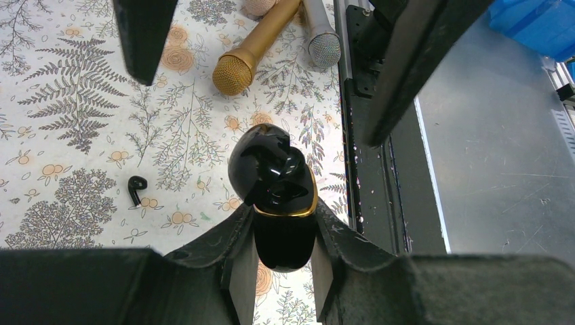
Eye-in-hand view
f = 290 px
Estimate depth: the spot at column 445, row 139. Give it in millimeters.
463
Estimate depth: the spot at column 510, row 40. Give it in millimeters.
657
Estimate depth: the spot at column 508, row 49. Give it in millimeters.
638
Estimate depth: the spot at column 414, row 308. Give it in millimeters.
34
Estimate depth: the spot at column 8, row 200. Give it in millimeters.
265
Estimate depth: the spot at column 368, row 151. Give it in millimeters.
409
